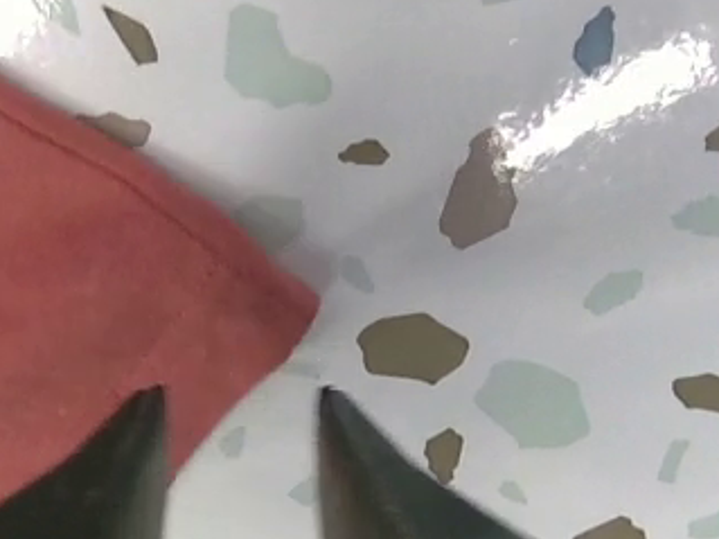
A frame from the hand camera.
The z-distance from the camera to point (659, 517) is 19.2 cm.
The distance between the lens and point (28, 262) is 17.4 cm.
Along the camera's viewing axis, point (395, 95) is 16.1 cm out.
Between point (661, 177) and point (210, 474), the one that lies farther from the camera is point (210, 474).
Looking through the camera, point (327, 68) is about 15.9 cm away.
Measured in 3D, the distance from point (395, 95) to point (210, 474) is 9.2 cm.
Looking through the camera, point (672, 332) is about 17.6 cm away.
